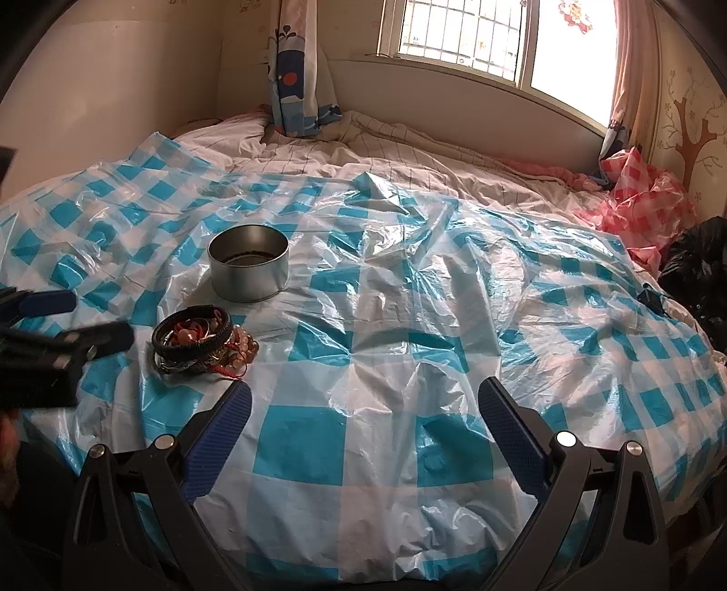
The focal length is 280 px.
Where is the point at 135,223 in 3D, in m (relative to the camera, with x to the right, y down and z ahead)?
(-0.431, -0.152, 0.374)

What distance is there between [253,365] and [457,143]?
118.0cm

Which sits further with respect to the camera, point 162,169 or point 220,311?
point 162,169

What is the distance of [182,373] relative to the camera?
7.51 inches

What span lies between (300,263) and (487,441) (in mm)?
299

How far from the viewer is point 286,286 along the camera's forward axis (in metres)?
0.319

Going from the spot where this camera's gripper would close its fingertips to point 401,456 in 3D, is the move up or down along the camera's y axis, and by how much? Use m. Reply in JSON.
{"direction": "down", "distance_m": 0.063}

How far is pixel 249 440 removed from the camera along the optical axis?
0.515 ft

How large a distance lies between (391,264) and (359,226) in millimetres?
134

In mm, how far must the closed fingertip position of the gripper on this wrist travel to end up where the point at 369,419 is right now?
67

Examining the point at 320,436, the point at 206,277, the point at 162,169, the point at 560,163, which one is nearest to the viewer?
the point at 320,436

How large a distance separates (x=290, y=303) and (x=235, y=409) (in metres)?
0.208

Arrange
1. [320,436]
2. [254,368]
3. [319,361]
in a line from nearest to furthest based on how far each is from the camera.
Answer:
[320,436]
[254,368]
[319,361]

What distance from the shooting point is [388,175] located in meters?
0.672

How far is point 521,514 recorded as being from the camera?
12.7 cm

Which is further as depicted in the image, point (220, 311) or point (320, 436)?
point (220, 311)

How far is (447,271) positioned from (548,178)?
1.021m

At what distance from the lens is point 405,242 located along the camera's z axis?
0.421 meters

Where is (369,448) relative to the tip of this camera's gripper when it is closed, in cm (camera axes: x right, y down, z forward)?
(0.2, 5.6, 3.5)

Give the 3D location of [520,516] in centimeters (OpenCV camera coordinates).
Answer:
(10.5, 14.3, 12.6)

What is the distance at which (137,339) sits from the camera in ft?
0.634

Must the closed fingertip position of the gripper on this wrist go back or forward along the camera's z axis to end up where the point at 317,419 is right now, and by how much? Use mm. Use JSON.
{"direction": "forward", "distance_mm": 48}

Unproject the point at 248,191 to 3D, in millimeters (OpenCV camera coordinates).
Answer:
(-262, -255, 554)

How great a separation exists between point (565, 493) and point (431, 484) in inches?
5.35

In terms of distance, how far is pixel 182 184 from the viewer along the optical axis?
1.650 feet

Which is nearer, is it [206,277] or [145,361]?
[145,361]

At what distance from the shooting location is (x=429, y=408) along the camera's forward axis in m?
0.194
